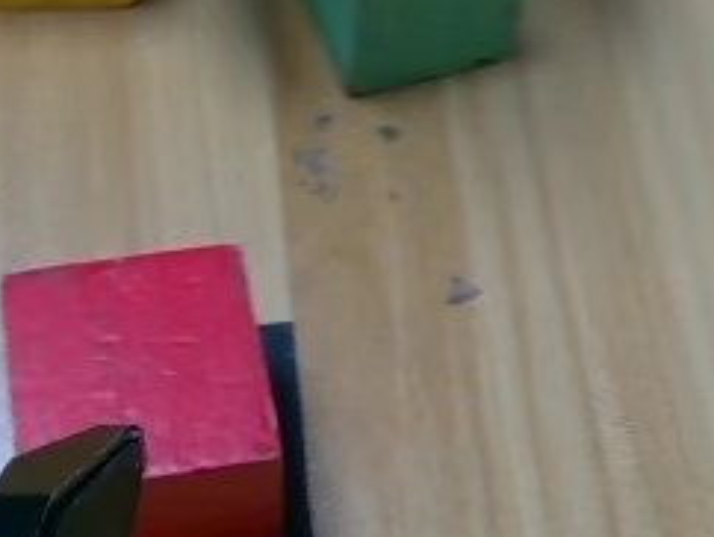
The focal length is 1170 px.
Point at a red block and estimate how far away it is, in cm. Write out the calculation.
Position in the image: (137, 385)
Endpoints: (16, 426), (273, 392)
Size in the image = √((273 - 16)² + (426 - 392)²) = 259 px
Actual size ≈ 3.9 cm
Distance from the camera = focal length × actual size / size in the image = 1170 × 3.9 / 259 = 17.6 cm
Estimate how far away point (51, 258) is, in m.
0.226
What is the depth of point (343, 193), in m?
0.240
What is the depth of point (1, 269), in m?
0.222
